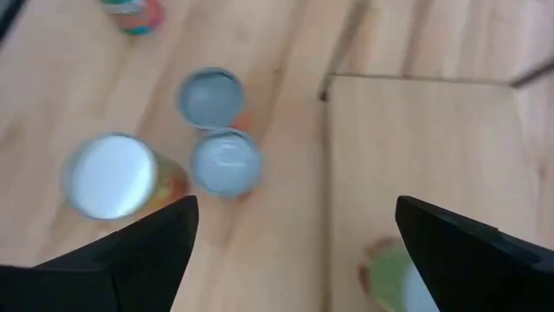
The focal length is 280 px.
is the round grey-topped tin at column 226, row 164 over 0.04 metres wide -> Yep
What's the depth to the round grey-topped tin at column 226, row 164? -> I'd say 26.3 centimetres.
